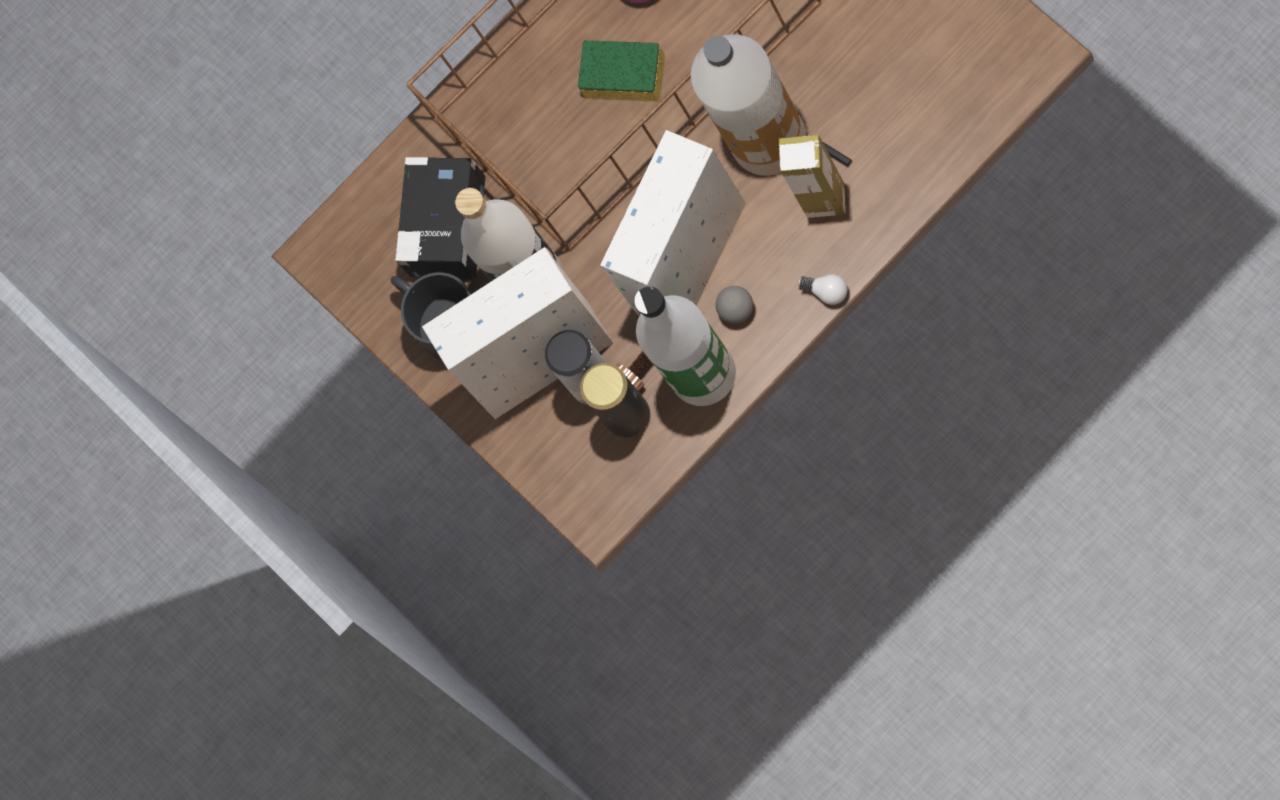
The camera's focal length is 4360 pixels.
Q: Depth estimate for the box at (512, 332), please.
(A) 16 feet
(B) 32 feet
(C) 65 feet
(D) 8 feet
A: (A) 16 feet
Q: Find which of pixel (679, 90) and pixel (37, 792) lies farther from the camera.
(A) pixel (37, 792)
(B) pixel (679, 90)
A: (A) pixel (37, 792)
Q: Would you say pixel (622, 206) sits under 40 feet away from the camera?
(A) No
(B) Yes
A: (B) Yes
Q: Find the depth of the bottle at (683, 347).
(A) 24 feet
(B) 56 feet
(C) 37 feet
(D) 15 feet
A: (D) 15 feet
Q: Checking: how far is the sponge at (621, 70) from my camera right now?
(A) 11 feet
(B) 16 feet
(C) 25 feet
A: (B) 16 feet
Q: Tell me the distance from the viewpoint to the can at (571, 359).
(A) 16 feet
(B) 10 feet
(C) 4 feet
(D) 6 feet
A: (A) 16 feet
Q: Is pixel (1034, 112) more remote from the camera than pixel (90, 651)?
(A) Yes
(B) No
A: (B) No
